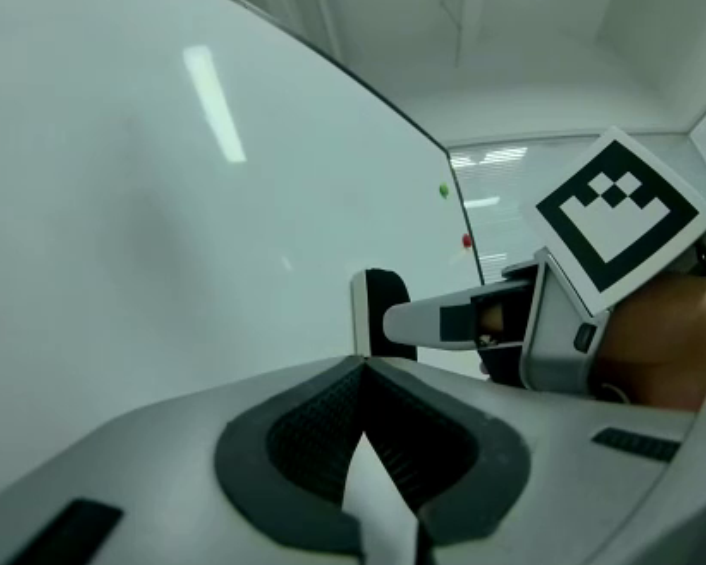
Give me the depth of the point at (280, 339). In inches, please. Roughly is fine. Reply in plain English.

The point at (280, 339) appears at a camera distance of 8 inches.

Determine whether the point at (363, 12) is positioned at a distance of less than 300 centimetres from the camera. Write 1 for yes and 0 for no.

1

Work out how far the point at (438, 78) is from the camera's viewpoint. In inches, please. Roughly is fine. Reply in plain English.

The range from the camera to the point at (438, 78) is 60 inches.

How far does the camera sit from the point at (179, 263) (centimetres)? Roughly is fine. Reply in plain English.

The distance from the camera to the point at (179, 263) is 16 centimetres.

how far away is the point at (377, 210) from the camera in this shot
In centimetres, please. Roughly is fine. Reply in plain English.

From where the picture was taken, the point at (377, 210) is about 32 centimetres away.

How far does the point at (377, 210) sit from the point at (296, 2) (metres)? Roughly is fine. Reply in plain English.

The Euclidean distance from the point at (296, 2) to the point at (377, 210) measures 2.02 metres.

